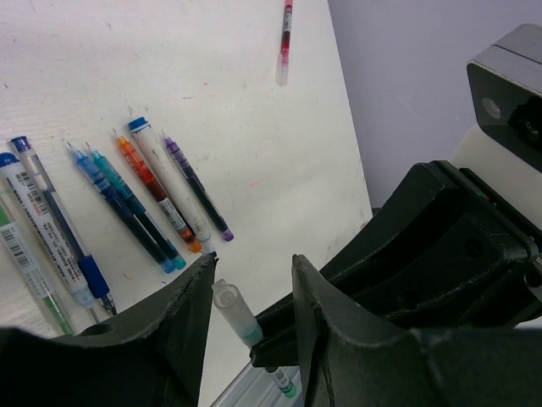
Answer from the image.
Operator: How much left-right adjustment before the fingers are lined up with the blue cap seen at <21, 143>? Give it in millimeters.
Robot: Maybe 142 mm left.
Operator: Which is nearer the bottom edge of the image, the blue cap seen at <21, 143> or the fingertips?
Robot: The fingertips are nearer the bottom of the image than the blue cap seen at <21, 143>.
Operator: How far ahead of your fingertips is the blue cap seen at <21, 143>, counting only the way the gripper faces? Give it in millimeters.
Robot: About 77 mm.
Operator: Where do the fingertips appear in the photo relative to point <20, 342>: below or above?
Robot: The fingertips appear above point <20, 342> in the photo.
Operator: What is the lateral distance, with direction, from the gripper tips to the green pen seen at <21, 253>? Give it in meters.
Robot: Looks like 0.139 m left.
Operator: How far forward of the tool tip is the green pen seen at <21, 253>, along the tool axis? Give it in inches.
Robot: The green pen seen at <21, 253>: 1.0 in.
